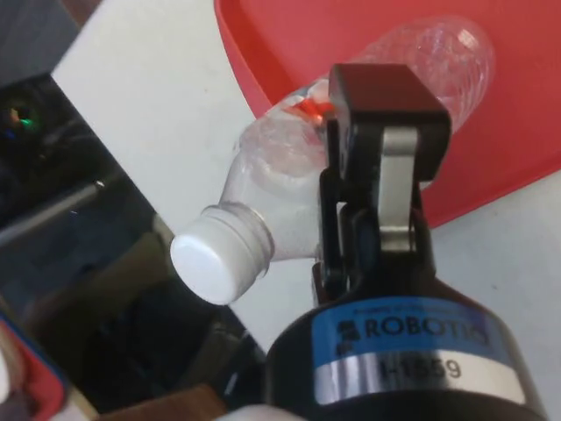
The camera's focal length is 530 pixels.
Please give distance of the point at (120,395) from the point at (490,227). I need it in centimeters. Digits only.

156.1

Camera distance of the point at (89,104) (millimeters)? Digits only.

568

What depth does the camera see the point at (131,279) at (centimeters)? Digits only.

161.9

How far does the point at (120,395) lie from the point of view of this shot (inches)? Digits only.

67.6

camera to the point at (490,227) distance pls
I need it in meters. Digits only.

0.426

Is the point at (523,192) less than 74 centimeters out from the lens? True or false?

True

